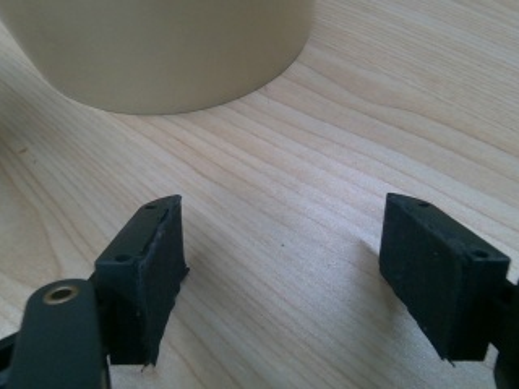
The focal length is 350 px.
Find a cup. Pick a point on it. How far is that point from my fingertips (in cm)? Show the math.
Where the fingertips would meet: pixel (280, 214), depth ~ 11.2 cm
Cup: pixel (137, 55), depth ~ 11.4 cm
Ahead = object depth - fingertip depth = 11.4 - 11.2 = 0.2 cm
Right of the fingertips ~ -4.6 cm
Down from the fingertips ~ -5.2 cm
Distance = sqrt(ahead**2 + right**2 + down**2) = sqrt(0.2**2 + (-4.6)**2 + (-5.2)**2) = 6.9 cm
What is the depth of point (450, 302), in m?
0.066
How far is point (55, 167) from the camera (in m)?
0.125
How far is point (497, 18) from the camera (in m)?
0.169
